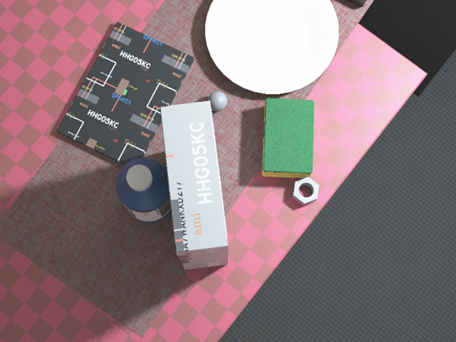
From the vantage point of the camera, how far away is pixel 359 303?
1.971m

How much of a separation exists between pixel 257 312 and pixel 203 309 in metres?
0.931

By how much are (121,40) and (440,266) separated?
1.181 m

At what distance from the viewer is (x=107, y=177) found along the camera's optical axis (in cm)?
109.3

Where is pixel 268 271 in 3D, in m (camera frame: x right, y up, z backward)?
(0.054, -0.135, -1.067)

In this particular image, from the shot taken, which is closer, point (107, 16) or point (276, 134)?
point (276, 134)

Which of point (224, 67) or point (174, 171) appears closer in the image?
point (174, 171)

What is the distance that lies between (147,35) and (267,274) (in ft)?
1.232

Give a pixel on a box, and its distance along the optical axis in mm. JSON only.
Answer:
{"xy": [194, 185], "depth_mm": 884}

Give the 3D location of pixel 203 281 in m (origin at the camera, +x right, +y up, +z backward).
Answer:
(-0.033, -0.148, -1.063)

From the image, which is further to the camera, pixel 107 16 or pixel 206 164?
pixel 107 16

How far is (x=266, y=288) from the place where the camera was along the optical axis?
1.978 metres

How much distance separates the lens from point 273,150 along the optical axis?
3.491 ft

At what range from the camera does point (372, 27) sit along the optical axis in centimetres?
193.3

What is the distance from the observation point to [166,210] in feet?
3.437

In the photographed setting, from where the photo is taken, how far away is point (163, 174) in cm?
98.5

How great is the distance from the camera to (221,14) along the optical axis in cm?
113.0

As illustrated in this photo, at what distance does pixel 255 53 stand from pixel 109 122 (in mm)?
228

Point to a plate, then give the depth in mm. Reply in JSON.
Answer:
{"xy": [271, 41], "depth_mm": 1132}
